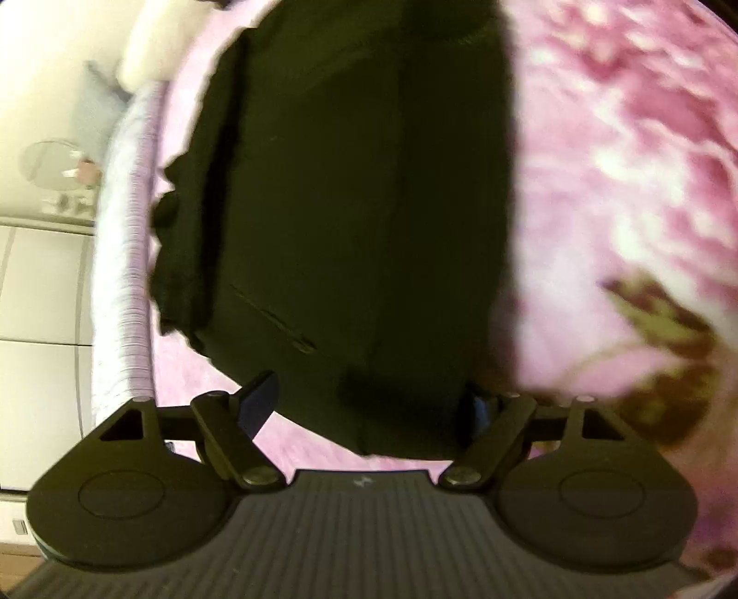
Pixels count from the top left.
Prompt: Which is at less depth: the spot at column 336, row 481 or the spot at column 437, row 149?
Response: The spot at column 336, row 481.

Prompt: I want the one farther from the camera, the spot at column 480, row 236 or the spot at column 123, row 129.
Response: The spot at column 123, row 129.

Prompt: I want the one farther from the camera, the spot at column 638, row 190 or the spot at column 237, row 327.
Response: The spot at column 237, row 327.

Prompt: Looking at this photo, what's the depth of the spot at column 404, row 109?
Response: 17.3 cm.

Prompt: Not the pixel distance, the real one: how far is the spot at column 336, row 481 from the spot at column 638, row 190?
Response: 14.1 cm.

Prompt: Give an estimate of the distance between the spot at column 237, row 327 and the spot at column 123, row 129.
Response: 118.3 cm.

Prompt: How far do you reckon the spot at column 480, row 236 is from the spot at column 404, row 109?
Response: 8.7 cm.

